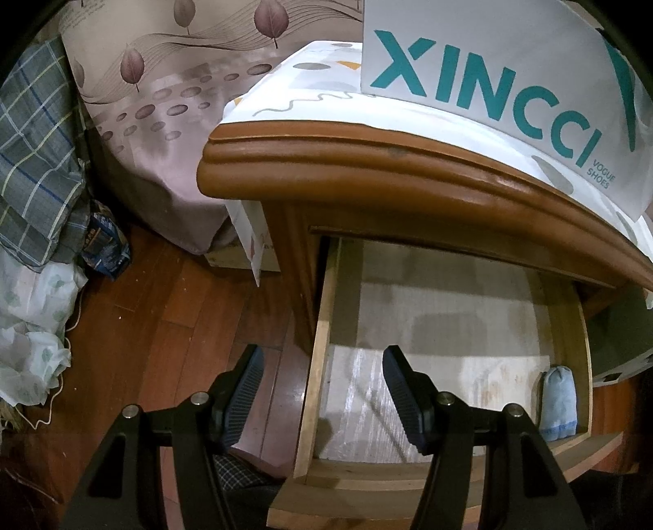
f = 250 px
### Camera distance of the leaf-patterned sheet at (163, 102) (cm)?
Approximately 32.4 centimetres.

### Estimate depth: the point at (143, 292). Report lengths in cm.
Approximately 60.2 centimetres.

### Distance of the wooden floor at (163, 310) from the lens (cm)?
Approximately 57.6 centimetres.

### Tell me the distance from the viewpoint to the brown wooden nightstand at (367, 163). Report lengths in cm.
Approximately 9.0 centimetres.

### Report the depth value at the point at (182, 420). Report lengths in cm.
Approximately 6.0 centimetres.

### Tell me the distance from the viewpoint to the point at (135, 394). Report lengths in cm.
Approximately 46.2 centimetres.

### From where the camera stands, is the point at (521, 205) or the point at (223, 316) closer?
The point at (521, 205).

